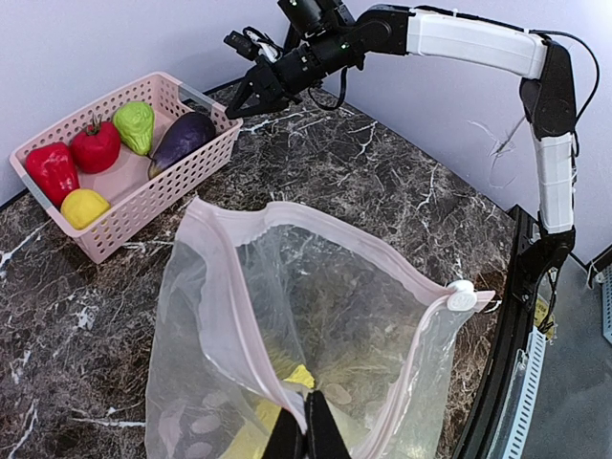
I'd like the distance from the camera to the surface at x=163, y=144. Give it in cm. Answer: I'd estimate 42.4 cm.
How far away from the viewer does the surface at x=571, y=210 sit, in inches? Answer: It's about 15.8 in away.
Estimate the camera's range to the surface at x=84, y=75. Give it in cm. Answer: It's 39.4 cm away.
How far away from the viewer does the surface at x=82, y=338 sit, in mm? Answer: Maybe 303 mm.
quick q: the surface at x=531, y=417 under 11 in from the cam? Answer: no
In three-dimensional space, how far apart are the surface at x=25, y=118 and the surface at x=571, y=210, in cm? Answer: About 85.2 cm.
